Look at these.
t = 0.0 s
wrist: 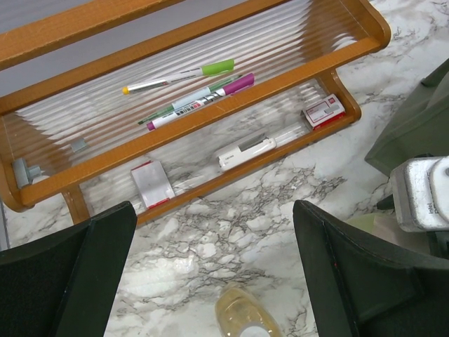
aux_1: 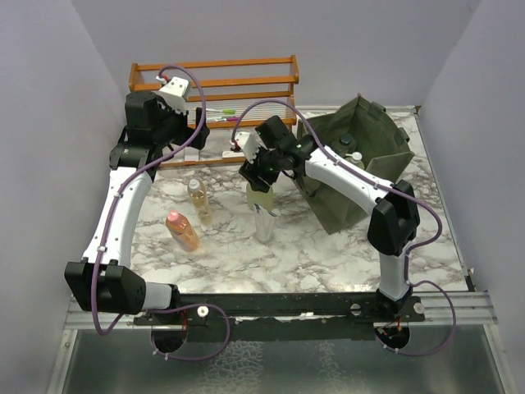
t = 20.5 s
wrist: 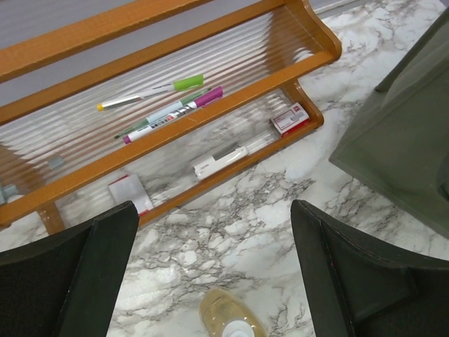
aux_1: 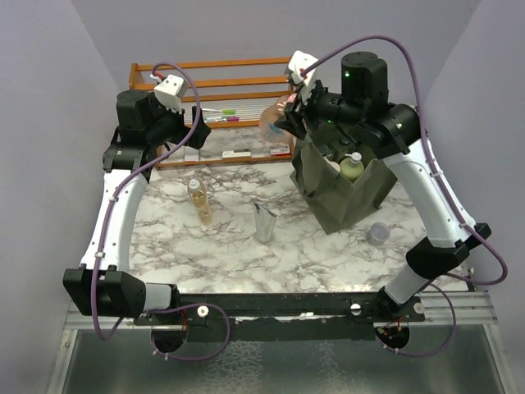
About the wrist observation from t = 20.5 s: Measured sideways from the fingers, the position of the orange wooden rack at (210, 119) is 0.5 inches left.
